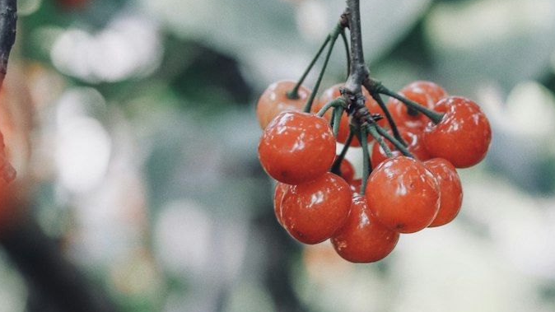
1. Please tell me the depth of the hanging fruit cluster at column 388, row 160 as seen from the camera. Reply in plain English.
Its depth is about 241mm.
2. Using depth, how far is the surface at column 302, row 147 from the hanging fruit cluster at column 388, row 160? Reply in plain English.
~14mm
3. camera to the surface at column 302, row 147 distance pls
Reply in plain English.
I'd say 238mm.
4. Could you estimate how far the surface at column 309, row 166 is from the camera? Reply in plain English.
Depth: 239mm.
